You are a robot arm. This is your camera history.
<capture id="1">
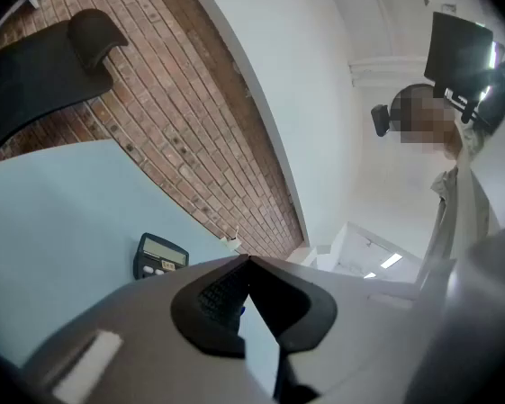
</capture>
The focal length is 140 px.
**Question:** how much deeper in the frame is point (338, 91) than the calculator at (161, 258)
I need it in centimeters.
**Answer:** roughly 67.1 centimetres

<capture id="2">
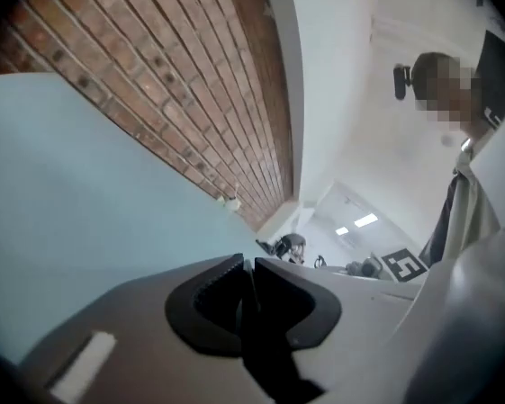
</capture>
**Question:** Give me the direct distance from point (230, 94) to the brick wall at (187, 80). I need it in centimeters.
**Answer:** roughly 18.2 centimetres

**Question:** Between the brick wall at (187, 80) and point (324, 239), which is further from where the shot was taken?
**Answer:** point (324, 239)

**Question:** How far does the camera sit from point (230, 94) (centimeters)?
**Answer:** roughly 43.2 centimetres

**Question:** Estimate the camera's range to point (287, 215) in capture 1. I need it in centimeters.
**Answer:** roughly 136.6 centimetres

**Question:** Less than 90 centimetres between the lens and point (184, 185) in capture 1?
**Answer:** yes

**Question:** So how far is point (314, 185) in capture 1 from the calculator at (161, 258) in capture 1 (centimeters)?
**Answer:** roughly 121.1 centimetres

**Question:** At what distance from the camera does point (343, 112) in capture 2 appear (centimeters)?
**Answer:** roughly 101.3 centimetres

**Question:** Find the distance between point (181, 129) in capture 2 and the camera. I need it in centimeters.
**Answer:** roughly 40.6 centimetres

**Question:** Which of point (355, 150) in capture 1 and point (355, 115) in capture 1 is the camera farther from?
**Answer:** point (355, 150) in capture 1

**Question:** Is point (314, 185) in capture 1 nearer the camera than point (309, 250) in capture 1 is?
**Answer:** yes

